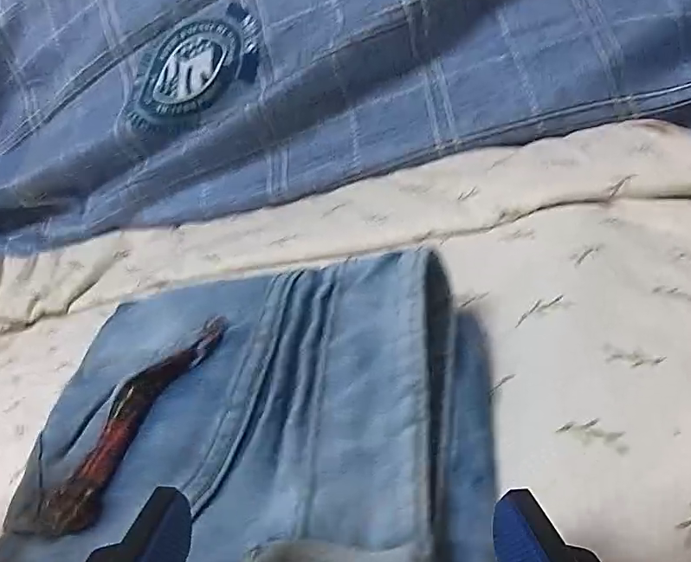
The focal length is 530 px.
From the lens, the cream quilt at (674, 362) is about 19.9 centimeters away.
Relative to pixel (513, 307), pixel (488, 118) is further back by 16.6 centimeters.
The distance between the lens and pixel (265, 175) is 49.7 centimeters.
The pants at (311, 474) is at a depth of 17.5 centimeters.
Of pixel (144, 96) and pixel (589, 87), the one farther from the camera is pixel (144, 96).
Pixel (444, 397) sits 19.9 centimeters from the camera.
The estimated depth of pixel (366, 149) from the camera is 46.4 centimeters.
